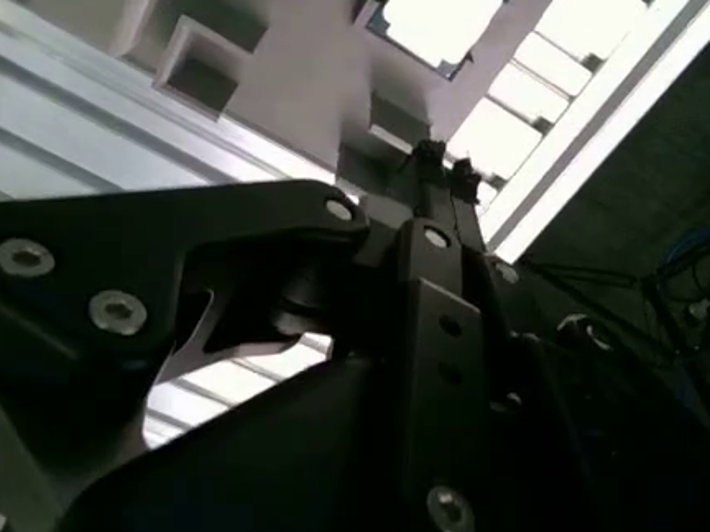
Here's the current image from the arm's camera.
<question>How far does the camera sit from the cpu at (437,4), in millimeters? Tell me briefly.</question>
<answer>The depth is 286 mm.</answer>
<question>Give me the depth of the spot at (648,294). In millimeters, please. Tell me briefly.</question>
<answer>Roughly 1260 mm from the viewpoint.</answer>
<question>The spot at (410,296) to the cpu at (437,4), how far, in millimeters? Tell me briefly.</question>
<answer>The distance is about 227 mm.</answer>
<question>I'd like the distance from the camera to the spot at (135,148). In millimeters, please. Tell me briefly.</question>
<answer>About 359 mm.</answer>
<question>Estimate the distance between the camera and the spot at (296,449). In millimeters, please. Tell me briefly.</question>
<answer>72 mm, roughly.</answer>
